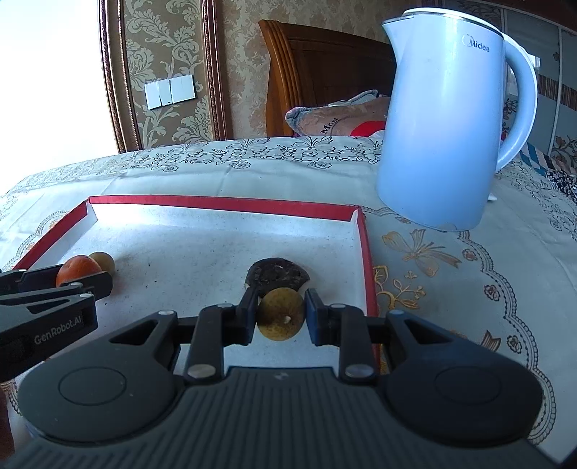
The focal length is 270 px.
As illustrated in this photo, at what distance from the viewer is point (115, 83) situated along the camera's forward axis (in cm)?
62.2

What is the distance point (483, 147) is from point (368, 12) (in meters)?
1.73

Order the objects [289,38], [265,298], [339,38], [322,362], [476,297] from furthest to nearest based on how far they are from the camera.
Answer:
[339,38], [289,38], [476,297], [322,362], [265,298]

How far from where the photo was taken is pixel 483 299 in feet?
0.56

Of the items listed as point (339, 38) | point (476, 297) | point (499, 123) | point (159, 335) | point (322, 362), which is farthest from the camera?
point (339, 38)

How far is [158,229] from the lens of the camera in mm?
264

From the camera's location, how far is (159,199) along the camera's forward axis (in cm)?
26.0

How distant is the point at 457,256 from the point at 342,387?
0.23 m

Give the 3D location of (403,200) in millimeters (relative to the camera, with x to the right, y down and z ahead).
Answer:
(135, -31, 271)

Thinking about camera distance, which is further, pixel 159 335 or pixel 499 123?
pixel 499 123

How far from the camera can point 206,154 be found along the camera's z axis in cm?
45.8

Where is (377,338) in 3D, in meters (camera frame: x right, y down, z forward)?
(0.035, 0.039, 0.086)

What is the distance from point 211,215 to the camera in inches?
10.03

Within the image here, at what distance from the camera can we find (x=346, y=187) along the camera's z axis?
1.082ft

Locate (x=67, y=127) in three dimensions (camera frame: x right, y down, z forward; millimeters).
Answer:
(-679, -323, 611)

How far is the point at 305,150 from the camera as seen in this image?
450mm

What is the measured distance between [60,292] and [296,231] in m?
0.20

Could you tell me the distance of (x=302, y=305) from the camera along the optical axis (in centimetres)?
12.8

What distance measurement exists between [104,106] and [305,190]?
74.6 cm

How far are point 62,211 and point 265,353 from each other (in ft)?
1.28

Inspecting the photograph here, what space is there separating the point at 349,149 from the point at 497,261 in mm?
312

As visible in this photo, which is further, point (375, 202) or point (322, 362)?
point (375, 202)

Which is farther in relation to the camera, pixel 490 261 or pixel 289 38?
pixel 289 38
